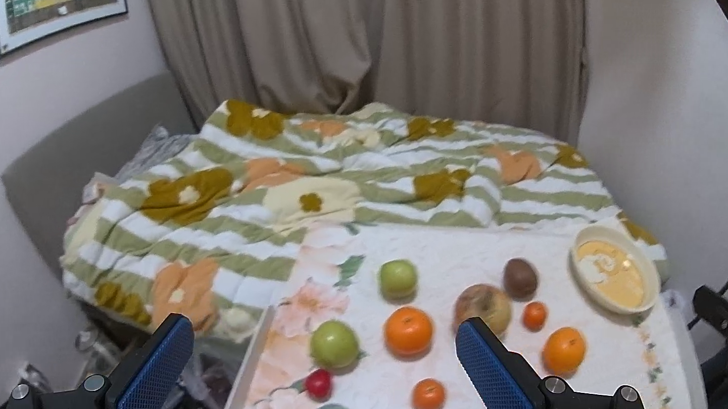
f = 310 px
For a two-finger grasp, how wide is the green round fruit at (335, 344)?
5.3 cm.
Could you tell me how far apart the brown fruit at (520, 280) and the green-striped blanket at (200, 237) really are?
80.3 cm.
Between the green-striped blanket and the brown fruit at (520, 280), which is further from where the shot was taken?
The green-striped blanket.
